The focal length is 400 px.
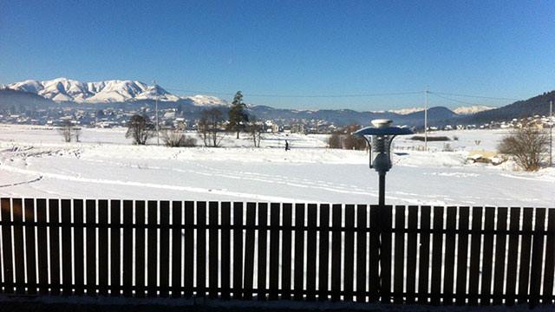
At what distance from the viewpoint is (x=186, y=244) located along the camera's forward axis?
447 cm

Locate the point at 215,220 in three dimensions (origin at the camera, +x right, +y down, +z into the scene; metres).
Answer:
(-0.69, 0.72, 4.42)

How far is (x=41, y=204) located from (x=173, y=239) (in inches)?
59.8

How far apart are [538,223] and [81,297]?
5.08m

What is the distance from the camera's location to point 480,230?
426 centimetres

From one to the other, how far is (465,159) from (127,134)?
49289 mm

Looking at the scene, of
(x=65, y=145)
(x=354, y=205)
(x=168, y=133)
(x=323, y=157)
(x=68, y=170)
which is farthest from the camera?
(x=168, y=133)

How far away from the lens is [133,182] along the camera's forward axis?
17.5m

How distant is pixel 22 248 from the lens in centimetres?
454

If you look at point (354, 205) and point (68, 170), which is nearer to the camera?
point (354, 205)

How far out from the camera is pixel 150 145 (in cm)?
5584

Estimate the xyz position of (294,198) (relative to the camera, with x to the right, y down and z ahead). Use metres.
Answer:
(0.58, 1.48, 13.69)

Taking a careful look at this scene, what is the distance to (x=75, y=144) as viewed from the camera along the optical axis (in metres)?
51.9

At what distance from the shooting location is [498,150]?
35.2 meters

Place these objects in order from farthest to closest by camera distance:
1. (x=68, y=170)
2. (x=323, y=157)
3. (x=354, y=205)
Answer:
(x=323, y=157) > (x=68, y=170) > (x=354, y=205)

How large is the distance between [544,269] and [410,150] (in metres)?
44.1

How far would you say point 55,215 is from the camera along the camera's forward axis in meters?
4.45

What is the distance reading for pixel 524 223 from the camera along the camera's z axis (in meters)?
4.24

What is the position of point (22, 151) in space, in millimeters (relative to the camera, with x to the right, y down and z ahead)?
(-24985, -468, 39000)

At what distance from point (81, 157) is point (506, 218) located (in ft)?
115

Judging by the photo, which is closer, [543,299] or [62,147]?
[543,299]

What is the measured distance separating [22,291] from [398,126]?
4931 mm

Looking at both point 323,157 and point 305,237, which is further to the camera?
point 323,157
